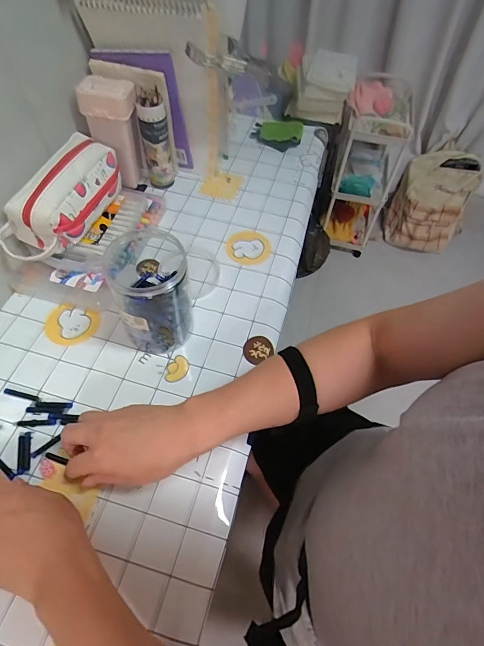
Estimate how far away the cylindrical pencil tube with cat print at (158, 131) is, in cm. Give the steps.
Opposite edges: (147, 88), (165, 189)
True size ~ 18.4 cm
Apparent size = sqrt((165 - 147)**2 + (189 - 88)**2) = 103 px
Focal length ~ 380 px
Distance = focal length * true size / apparent size = 380 * 18.4 / 103 = 67.9 cm
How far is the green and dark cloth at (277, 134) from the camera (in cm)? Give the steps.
Opposite edges: (250, 135), (302, 136)
True size ~ 11.3 cm
Apparent size = sqrt((302 - 250)**2 + (136 - 135)**2) = 52 px
Distance = focal length * true size / apparent size = 380 * 11.3 / 52 = 82.6 cm
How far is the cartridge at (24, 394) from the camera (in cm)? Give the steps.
Opposite edges: (3, 390), (40, 399)
True size ~ 4.9 cm
Apparent size = sqrt((40 - 3)**2 + (399 - 390)**2) = 38 px
Distance = focal length * true size / apparent size = 380 * 4.9 / 38 = 49.0 cm
